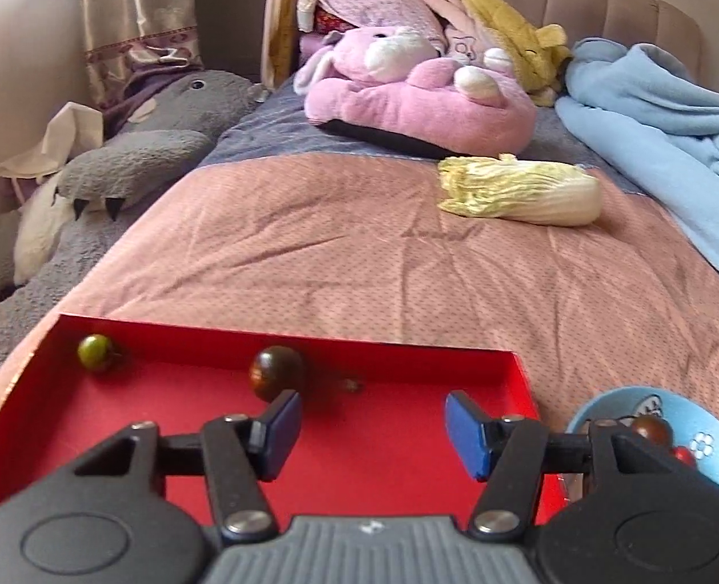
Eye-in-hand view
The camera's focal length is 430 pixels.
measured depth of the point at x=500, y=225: 46.7 centimetres.
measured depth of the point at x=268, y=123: 70.8 centimetres.
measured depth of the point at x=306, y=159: 53.8 centimetres.
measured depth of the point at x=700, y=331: 34.8 centimetres.
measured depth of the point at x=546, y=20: 147.8 centimetres.
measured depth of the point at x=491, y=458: 9.7 centimetres.
